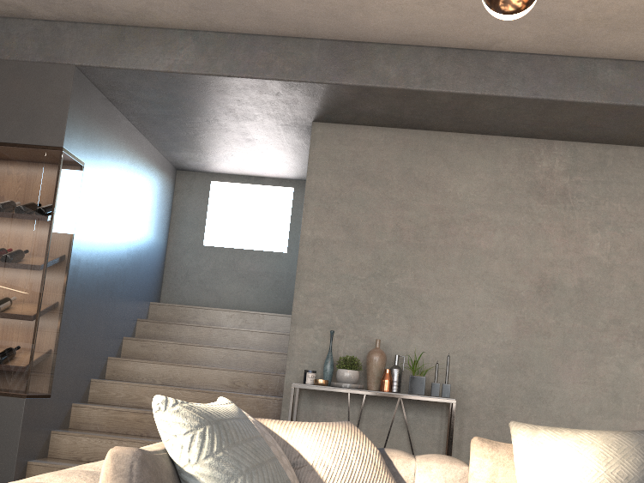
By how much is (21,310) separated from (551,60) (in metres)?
3.74

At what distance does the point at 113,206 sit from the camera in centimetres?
598

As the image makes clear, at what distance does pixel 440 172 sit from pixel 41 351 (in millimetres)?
3005

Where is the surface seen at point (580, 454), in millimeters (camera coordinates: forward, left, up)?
(2625, -921, -758)

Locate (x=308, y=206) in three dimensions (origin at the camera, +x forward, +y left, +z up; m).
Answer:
(5.60, 0.10, 0.26)

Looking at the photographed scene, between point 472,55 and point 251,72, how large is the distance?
1.43 m

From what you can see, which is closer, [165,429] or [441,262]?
[165,429]

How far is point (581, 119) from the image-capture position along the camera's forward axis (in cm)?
509

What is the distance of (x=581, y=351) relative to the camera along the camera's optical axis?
5.22 meters

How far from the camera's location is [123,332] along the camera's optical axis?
6369 millimetres

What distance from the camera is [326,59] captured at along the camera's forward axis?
501 cm

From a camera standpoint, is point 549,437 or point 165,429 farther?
point 549,437

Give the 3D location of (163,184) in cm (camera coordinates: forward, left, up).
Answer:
(713, 146, 52)

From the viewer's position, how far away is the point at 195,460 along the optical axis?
144 centimetres

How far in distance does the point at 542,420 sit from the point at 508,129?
207cm

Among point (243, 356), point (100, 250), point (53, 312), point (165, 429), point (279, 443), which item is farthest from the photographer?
point (243, 356)

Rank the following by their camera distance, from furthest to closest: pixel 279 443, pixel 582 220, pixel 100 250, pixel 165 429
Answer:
pixel 100 250 > pixel 582 220 > pixel 279 443 > pixel 165 429

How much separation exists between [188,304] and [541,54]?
400 centimetres

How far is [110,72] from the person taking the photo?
5223mm

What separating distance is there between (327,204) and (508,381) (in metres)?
1.82

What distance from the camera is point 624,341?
5204mm

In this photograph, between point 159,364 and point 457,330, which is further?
point 159,364

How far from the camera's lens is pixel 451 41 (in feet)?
16.0
